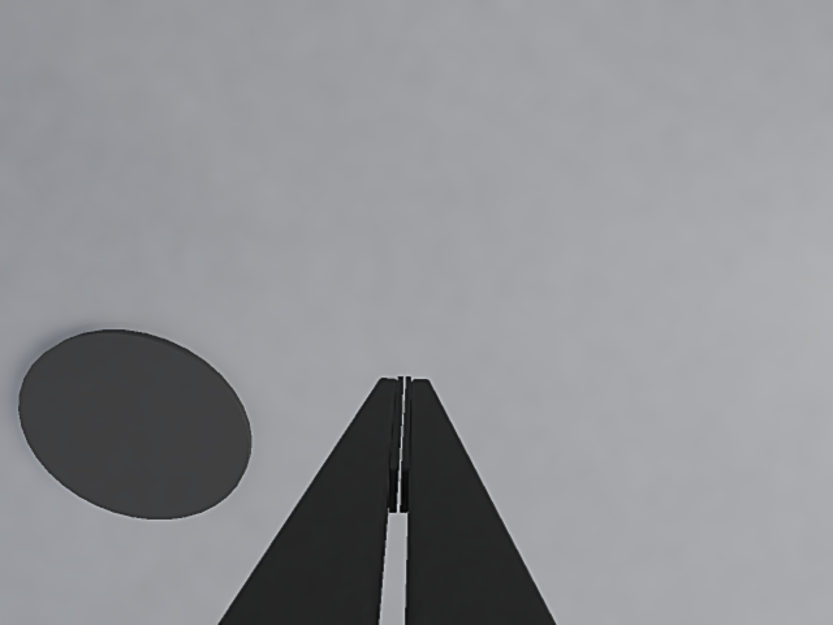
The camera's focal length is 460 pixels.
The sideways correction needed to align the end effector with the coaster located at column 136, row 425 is 124mm to the left.
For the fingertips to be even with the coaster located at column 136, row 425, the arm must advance 60mm.
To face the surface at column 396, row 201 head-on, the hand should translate 4mm to the left and 51mm up.
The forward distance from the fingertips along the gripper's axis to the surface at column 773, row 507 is 68mm.
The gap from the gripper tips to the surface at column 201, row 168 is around 114mm.
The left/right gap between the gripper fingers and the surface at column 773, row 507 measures 185mm to the right.
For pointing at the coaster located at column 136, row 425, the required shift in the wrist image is down.
